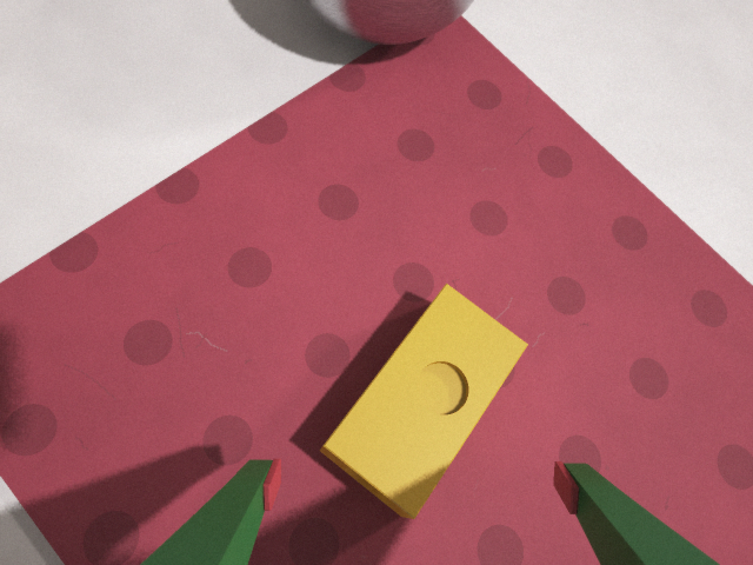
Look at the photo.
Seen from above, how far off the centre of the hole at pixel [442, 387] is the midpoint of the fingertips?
3 cm.
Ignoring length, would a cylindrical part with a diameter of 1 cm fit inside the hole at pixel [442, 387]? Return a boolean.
True
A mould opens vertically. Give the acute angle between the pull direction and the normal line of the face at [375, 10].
87°.
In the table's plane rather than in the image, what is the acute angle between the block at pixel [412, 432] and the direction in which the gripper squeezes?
54°.
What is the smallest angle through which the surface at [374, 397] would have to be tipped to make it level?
0°.
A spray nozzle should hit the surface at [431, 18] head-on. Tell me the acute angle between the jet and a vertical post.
83°.
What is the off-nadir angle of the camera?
22°.
